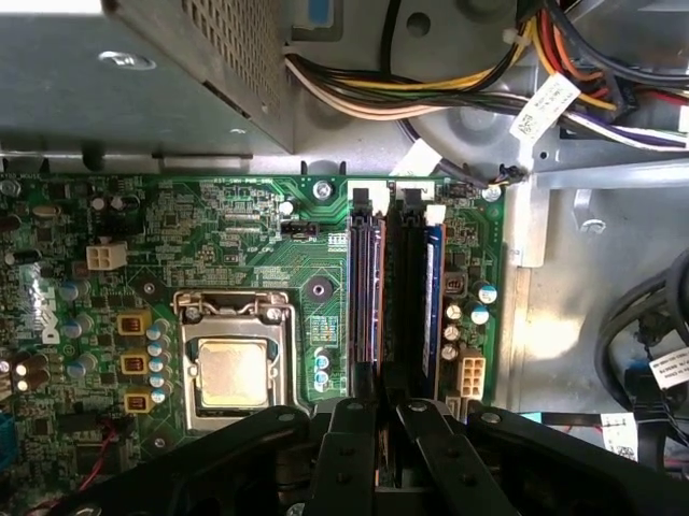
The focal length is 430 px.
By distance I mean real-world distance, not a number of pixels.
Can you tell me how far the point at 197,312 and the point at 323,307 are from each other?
5.5 centimetres

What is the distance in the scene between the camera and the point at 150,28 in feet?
0.15

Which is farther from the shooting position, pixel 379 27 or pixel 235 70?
pixel 379 27

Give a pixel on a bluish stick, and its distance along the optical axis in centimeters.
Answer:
[431, 291], 16.0 centimeters

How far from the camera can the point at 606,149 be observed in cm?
18.4

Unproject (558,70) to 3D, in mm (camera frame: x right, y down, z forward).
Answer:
(73, -66, 145)

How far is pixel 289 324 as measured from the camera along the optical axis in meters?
0.19

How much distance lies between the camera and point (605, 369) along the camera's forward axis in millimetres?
205

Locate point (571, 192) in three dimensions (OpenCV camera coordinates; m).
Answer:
(0.106, -0.033, 0.198)

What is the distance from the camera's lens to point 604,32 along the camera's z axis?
139 mm

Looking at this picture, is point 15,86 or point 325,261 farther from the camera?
point 325,261

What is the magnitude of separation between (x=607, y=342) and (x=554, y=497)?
0.14m

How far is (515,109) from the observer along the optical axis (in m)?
0.17

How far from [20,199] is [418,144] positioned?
0.17m

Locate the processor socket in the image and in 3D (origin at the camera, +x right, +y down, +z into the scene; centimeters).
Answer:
[231,371], at (-5.0, 4.9, 18.9)

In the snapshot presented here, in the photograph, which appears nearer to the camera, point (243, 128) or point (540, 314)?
point (243, 128)

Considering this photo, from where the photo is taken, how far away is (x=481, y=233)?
18.6 centimetres

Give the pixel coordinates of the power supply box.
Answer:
[163,65]

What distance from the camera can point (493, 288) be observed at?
18.1cm

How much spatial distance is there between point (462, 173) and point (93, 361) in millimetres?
184
